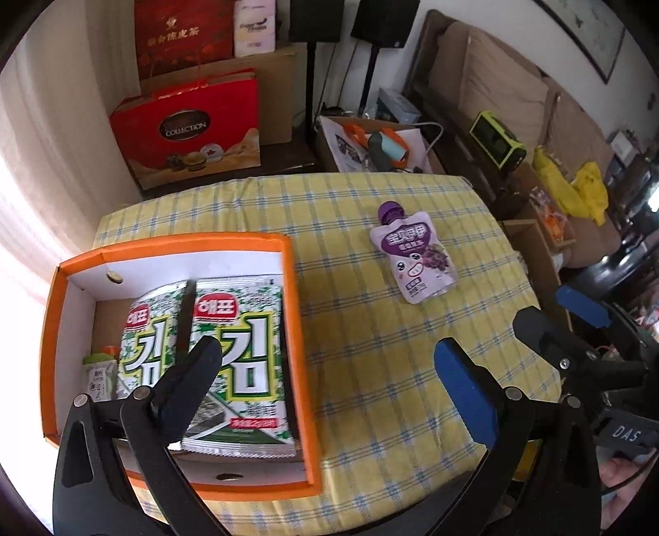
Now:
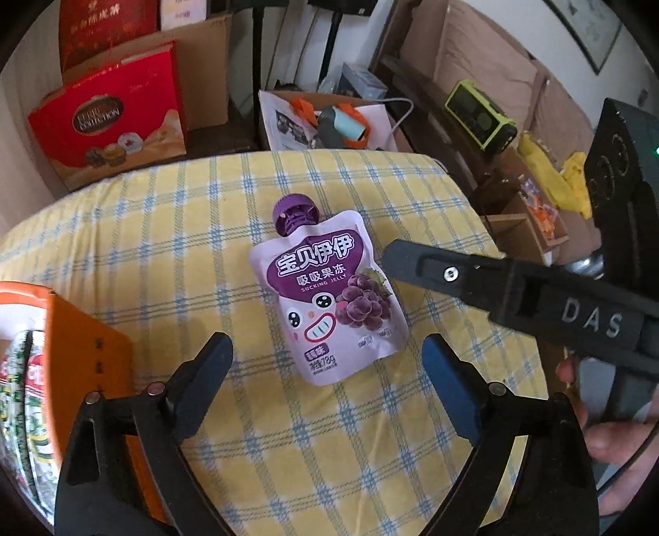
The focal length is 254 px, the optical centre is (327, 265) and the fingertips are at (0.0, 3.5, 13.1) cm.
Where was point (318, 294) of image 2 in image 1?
[412, 253]
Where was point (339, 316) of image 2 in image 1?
[424, 263]
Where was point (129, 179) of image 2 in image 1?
[261, 181]
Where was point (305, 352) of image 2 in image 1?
[408, 283]
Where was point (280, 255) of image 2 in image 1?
[388, 234]
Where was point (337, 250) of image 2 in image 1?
[418, 233]
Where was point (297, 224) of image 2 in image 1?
[394, 218]
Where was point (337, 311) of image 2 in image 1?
[423, 261]
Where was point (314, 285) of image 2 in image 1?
[409, 250]
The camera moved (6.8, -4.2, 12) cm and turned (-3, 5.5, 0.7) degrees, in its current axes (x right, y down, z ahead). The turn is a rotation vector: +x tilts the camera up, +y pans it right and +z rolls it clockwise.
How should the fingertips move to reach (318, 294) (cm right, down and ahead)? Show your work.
Same point in image 1: (412, 253)
Lens distortion: small
Without the rotation = (412, 253) rotated by (3, -5.5, -0.7) degrees = (386, 239)
Disparity in x = 386 − 318 = 68 px
Pixels from centre = 386 − 327 = 59 px
Depth = (focal length × move right − pixels from centre × move ahead) ÷ disparity = (254 × 6.8 − 59 × 12) ÷ 68 = (1727.2 − 708) ÷ 68 = 1019.2 ÷ 68 = 15.0 cm
Right of the camera = (x − centre x) × depth ÷ focal length = (318 − 327) × 15.0 ÷ 254 = -0.5 cm
Down from the camera = (y − centre y) × depth ÷ focal length = (294 − 265) × 15.0 ÷ 254 = 1.7 cm
From the fingertips = (right, down, depth) − fingertips = (-0.5, 1.7, 15.0) − (0.0, 3.5, 13.1) = (-0.5, -1.8, 1.9) cm
Would the fingertips close on that exact spot? no
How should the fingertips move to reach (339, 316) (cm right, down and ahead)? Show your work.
Same point in image 1: (424, 263)
Lens distortion: small
Without the rotation = (424, 263) rotated by (3, -5.5, -0.7) degrees = (397, 249)
Disparity in y = 249 − 316 = -67 px
Pixels from centre = 249 − 265 = -16 px
Depth = (focal length × move down − pixels from centre × move ahead) ÷ disparity = (254 × (-4.2) − (-16) × 12) ÷ (-67) = (-1066.8 − (-192)) ÷ (-67) = -874.8 ÷ (-67) = 13.1 cm
Right of the camera = (x − centre x) × depth ÷ focal length = (339 − 327) × 13.1 ÷ 254 = 0.6 cm
Down from the camera = (y − centre y) × depth ÷ focal length = (316 − 265) × 13.1 ÷ 254 = 2.6 cm
From the fingertips = (right, down, depth) − fingertips = (0.6, 2.6, 13.1) − (0.0, 3.5, 13.1) = (0.6, -0.9, 0.0) cm
Would the fingertips close on that exact spot? yes
